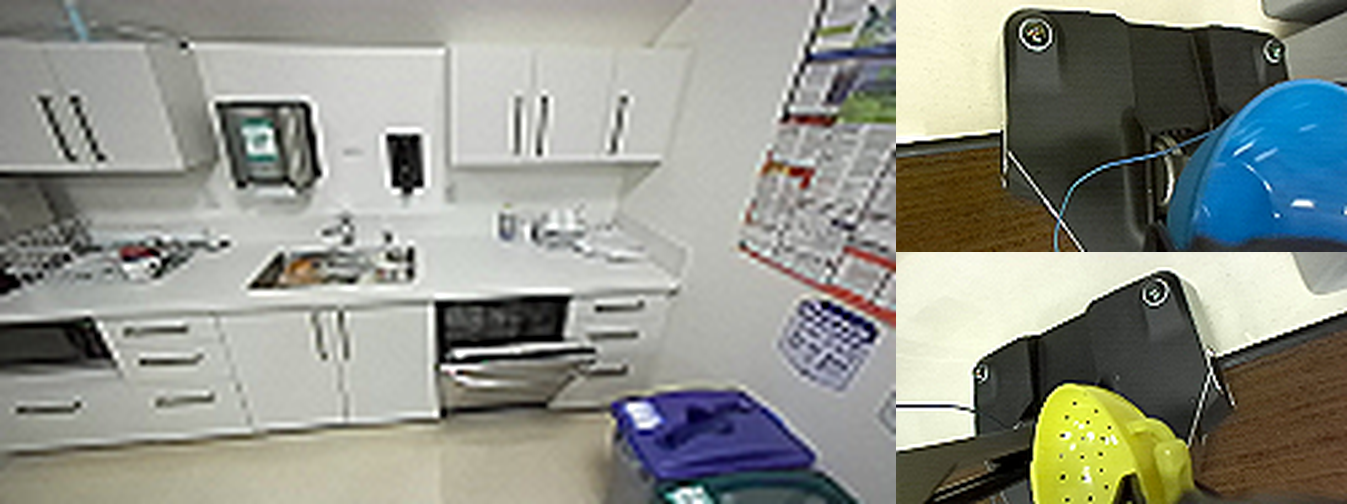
Distance of the surface at x=1080, y=483 from the lens? Answer in a sentence.
=> The distance from the camera to the surface at x=1080, y=483 is 192 mm.
What's the depth to the yellow-green perforated plastic bowl at x=1088, y=446? Answer in a sentence.
=> The camera's distance to the yellow-green perforated plastic bowl at x=1088, y=446 comes out to 199 mm.
Measure the straight-line distance from the yellow-green perforated plastic bowl at x=1088, y=446 to the surface at x=1146, y=441. Answer in a sentence.
=> The distance separating the yellow-green perforated plastic bowl at x=1088, y=446 and the surface at x=1146, y=441 is roughly 69 mm.
Where along the depth axis is the surface at x=1286, y=454, counting from the camera? Answer in a sentence.
=> The surface at x=1286, y=454 appears at a camera distance of 622 mm.
Do you think the surface at x=1238, y=456 or the surface at x=996, y=288 is closer to the camera? Answer in a sentence.
=> Looking at the surface at x=1238, y=456 and the surface at x=996, y=288, the camera sits closer to the surface at x=1238, y=456.
Tell me the distance between the camera and the surface at x=983, y=492. Tell me briefly.
=> The depth of the surface at x=983, y=492 is 285 mm.
